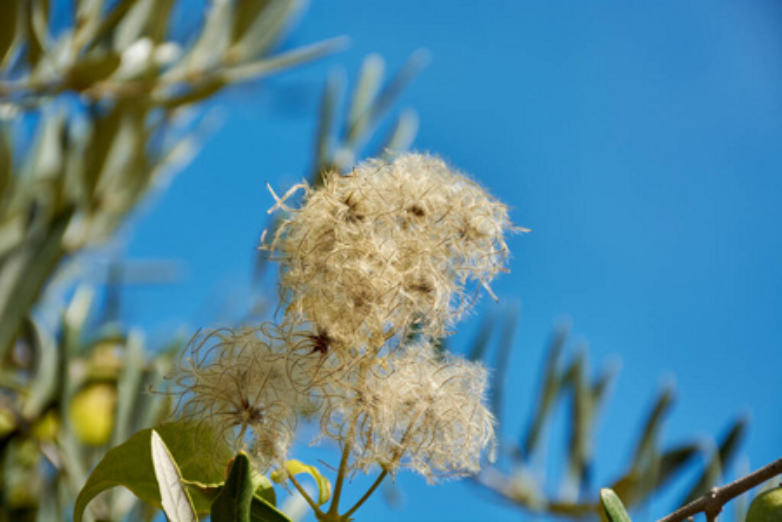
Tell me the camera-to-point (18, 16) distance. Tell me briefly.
About 17.8 in from the camera.

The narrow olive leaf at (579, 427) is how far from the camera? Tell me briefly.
Roughly 18.5 in from the viewpoint.

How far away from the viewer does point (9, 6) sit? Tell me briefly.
17.8 in from the camera.

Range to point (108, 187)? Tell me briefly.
It's 22.0 in away.

